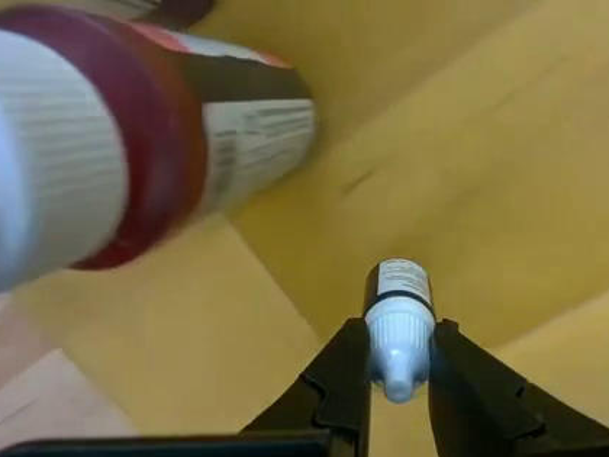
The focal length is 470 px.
the small white-capped bottle width: 1.4 centimetres
lens-to-small white-capped bottle distance: 10.0 centimetres
